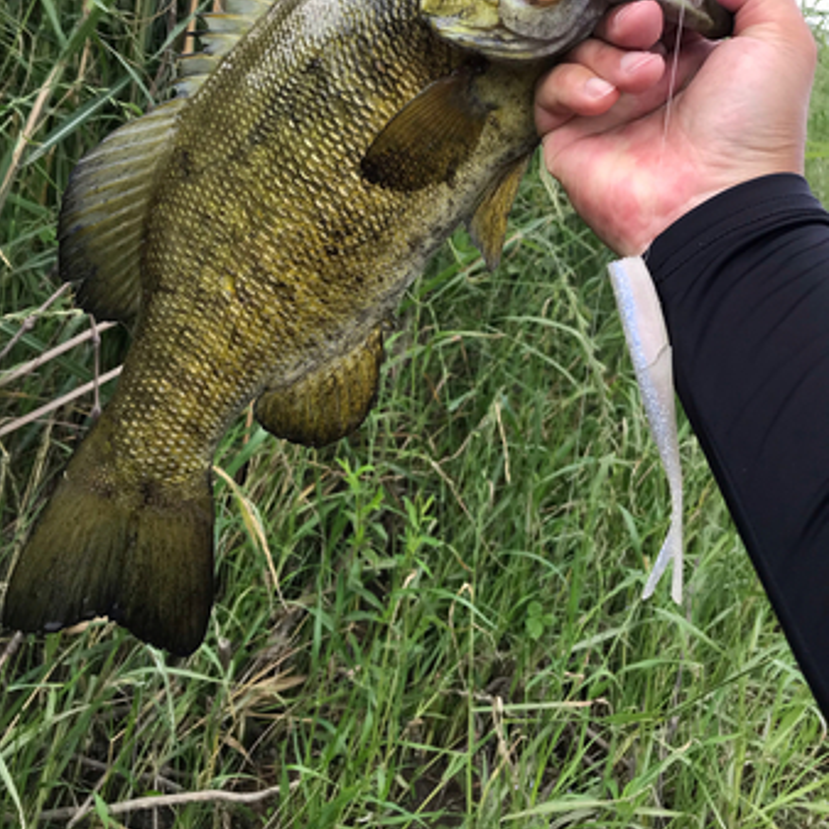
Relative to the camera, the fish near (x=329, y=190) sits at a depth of 19.9 in.
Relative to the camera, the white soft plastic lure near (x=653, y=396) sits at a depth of 18.6 in.
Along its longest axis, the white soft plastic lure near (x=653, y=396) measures 4.6 in.
